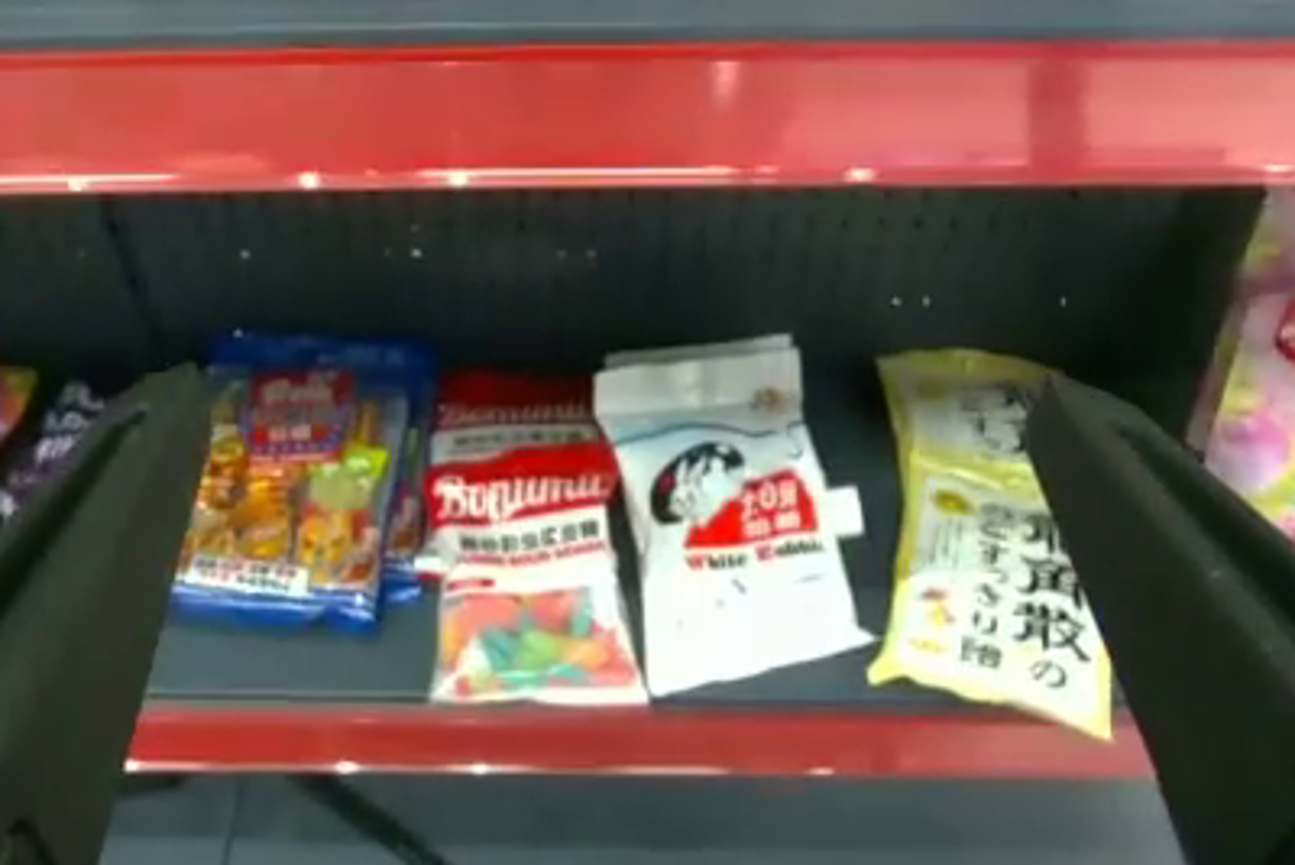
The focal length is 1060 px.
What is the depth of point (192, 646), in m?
0.64
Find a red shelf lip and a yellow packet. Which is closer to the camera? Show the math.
Red shelf lip: at (794, 111), depth: about 30.2 cm
Yellow packet: at (989, 636), depth: about 61.5 cm
Depths: 30.2 < 61.5
Closer: red shelf lip
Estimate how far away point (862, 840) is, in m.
0.95
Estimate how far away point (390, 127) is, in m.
0.31
